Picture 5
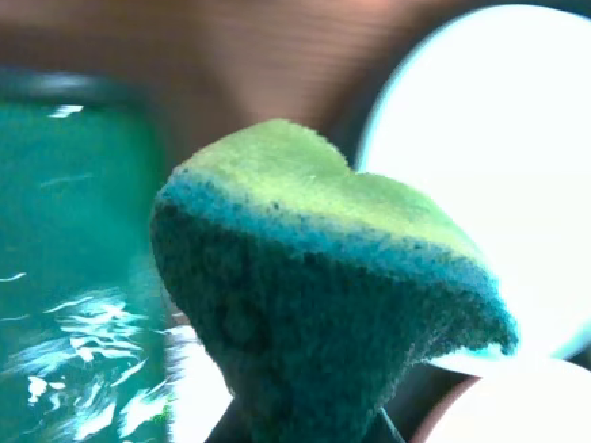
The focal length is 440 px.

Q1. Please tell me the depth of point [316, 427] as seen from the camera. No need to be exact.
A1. 63 millimetres

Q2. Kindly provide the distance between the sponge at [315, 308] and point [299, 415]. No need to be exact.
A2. 16 millimetres

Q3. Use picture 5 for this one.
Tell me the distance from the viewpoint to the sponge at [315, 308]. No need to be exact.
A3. 61 millimetres

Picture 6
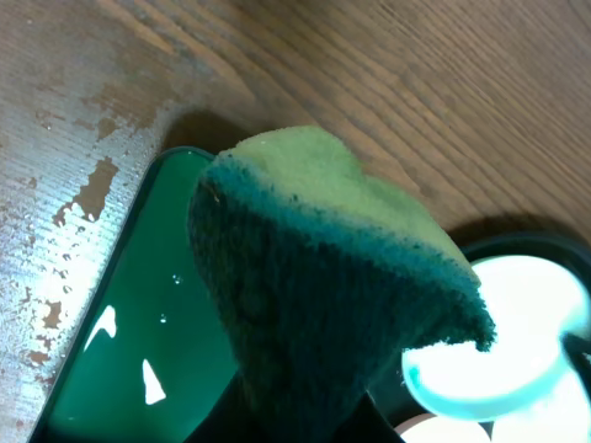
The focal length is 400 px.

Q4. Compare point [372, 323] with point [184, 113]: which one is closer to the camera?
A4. point [372, 323]

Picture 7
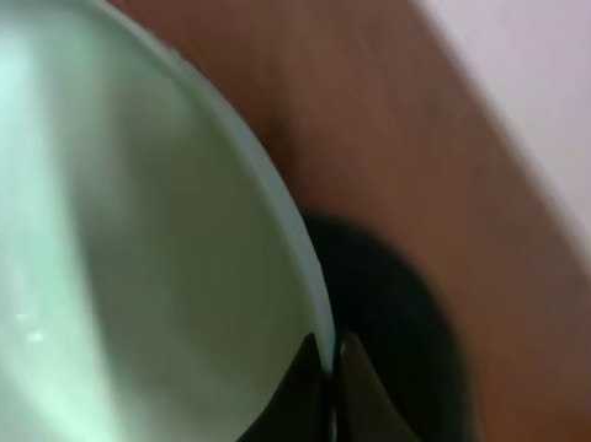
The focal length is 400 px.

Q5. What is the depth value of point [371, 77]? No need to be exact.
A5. 386 millimetres

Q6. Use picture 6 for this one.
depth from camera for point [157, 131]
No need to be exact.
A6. 274 millimetres

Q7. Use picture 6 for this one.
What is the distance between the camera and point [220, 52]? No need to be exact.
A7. 270 millimetres

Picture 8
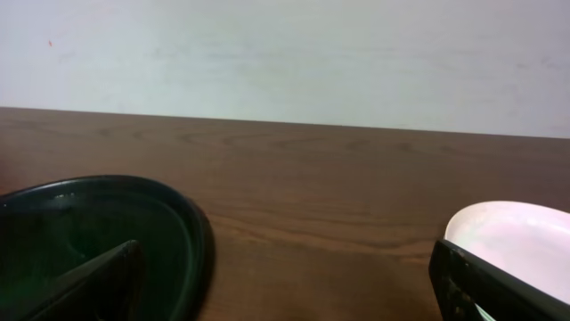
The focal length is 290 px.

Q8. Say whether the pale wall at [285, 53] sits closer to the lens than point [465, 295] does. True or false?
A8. false

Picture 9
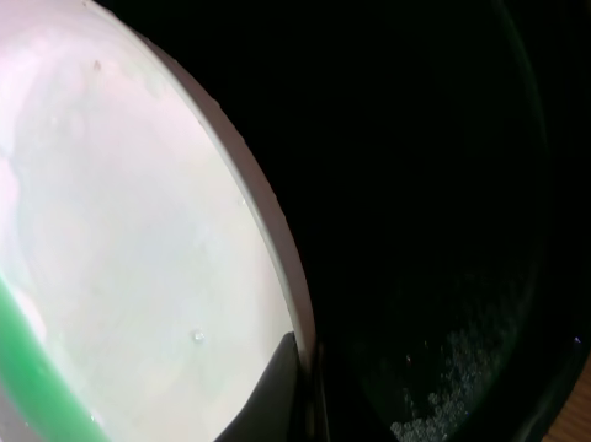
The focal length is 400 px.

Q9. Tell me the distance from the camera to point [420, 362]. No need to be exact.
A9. 157 millimetres

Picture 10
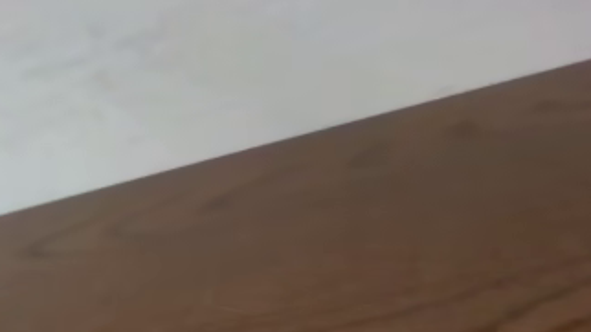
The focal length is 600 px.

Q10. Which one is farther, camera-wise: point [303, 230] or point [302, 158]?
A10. point [302, 158]

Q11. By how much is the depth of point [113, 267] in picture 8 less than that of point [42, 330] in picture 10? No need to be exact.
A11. 364 millimetres

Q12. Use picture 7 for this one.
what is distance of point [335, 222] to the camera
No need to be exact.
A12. 334 millimetres

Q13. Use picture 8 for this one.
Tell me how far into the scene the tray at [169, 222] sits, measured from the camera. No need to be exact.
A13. 362 millimetres

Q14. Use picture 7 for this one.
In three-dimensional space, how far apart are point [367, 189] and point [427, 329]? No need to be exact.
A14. 140 millimetres

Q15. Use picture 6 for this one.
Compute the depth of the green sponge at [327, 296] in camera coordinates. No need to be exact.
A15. 63 millimetres

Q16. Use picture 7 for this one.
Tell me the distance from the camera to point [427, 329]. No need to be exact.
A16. 357 millimetres

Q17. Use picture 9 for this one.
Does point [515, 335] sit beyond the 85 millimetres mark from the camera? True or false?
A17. true

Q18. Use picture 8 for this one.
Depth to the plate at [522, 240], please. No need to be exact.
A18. 299 millimetres

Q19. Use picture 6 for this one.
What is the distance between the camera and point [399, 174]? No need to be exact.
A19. 337 millimetres

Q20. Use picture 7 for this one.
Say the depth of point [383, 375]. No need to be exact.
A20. 326 millimetres

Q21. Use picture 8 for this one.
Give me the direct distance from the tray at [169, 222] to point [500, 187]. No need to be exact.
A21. 454 millimetres

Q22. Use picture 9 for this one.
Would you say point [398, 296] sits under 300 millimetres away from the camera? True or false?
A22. true

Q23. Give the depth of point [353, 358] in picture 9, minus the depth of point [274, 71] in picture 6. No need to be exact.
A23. -118 millimetres

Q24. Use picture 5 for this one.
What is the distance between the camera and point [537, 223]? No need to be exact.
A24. 253 millimetres

